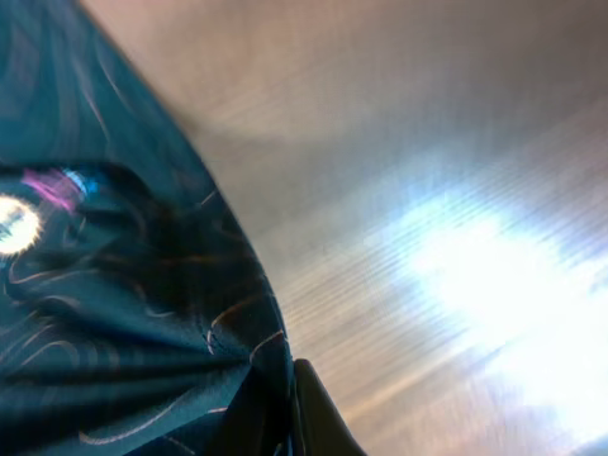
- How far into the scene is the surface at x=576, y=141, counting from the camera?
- 29.6 cm.
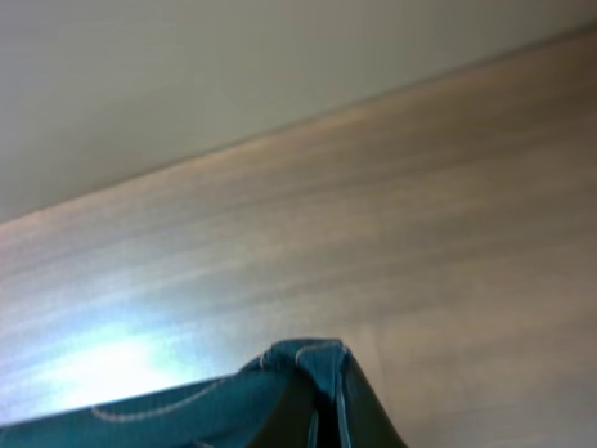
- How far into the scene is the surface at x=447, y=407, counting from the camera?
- 41.0 cm.
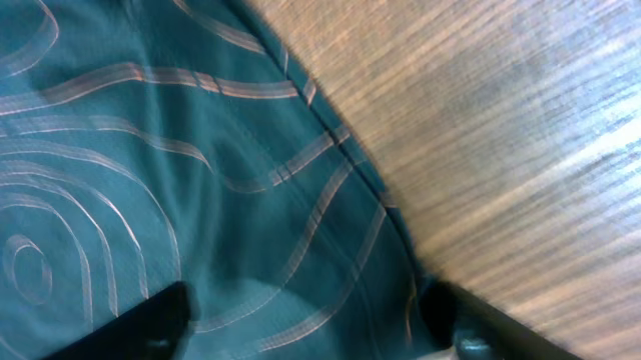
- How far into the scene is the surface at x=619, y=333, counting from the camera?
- 8.9 cm.
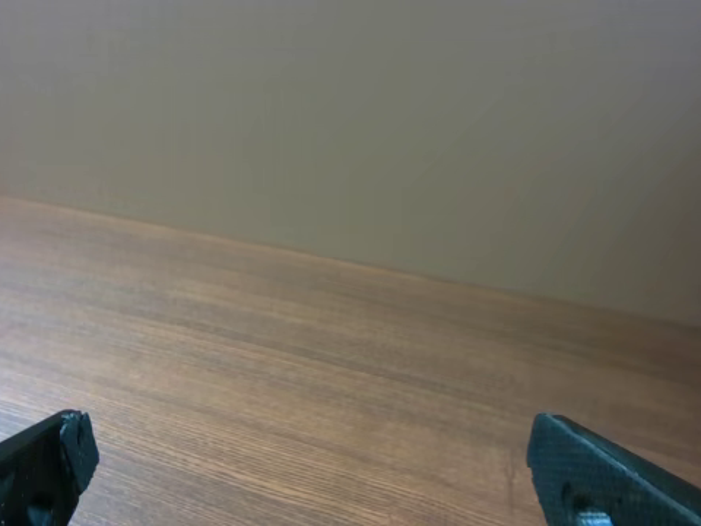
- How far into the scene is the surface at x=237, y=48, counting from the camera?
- 55.3 cm.
